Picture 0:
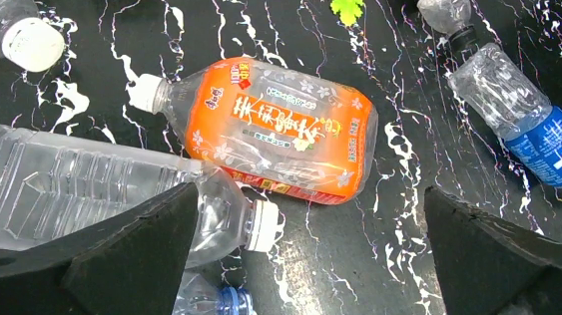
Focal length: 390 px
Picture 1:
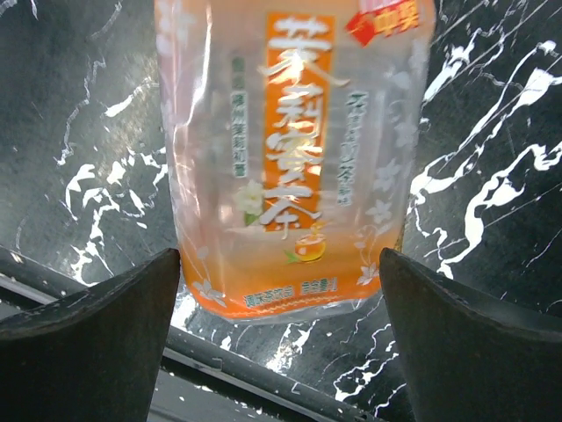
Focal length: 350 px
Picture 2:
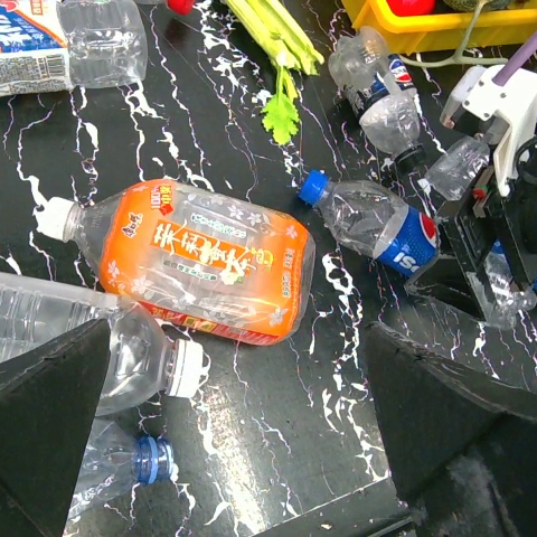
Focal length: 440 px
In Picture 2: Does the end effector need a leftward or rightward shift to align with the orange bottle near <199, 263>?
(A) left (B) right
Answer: A
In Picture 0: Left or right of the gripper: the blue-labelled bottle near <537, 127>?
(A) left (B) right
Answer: B
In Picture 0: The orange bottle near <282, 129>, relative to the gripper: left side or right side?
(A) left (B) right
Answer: A
